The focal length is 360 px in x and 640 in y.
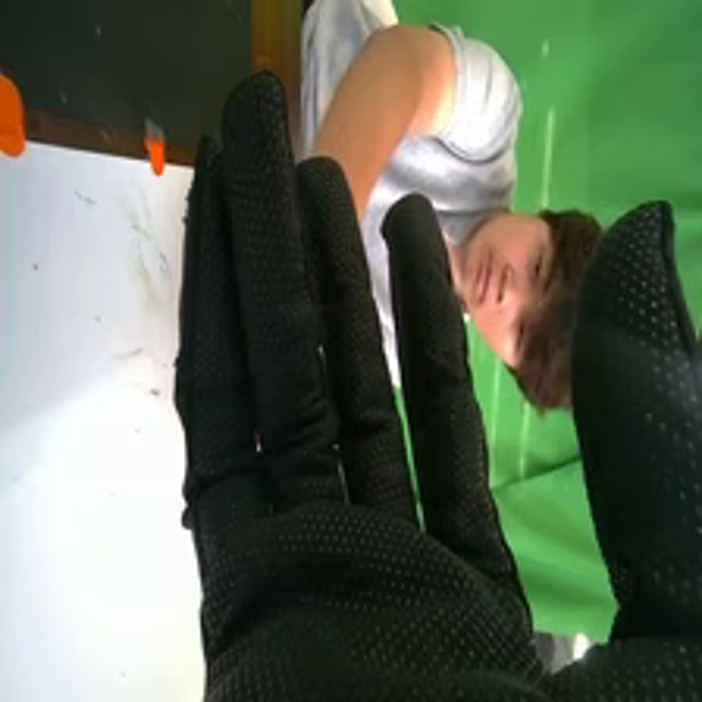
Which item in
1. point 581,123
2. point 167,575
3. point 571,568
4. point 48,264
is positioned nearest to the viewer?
point 48,264

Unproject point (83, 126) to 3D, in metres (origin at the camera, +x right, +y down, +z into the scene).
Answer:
(-0.141, -0.065, 0.182)

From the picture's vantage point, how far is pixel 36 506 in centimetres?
16.8

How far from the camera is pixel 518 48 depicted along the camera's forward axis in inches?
44.28

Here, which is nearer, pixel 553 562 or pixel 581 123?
pixel 581 123

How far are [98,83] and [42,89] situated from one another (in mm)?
30

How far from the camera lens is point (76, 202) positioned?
0.180 m

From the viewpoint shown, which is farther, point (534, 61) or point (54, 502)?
point (534, 61)

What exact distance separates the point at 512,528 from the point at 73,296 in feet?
5.329

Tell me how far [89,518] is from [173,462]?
0.216 feet

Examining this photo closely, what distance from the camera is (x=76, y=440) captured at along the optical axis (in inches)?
7.34

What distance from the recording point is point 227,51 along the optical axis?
0.985ft

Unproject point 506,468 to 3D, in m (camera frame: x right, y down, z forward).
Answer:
(0.629, 0.280, 1.463)

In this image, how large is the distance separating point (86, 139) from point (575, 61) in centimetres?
128.4

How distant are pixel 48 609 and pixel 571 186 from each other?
1300 millimetres

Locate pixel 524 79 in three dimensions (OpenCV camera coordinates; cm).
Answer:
(54.8, -48.6, 112.9)

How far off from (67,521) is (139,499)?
0.048m

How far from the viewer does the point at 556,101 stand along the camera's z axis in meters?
1.103

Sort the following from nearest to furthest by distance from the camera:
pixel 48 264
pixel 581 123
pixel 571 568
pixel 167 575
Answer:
pixel 48 264 < pixel 167 575 < pixel 581 123 < pixel 571 568

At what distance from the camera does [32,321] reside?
0.163 metres

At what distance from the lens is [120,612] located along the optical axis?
0.721ft

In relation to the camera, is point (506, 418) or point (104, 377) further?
point (506, 418)

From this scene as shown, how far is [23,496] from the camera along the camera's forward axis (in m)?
0.163
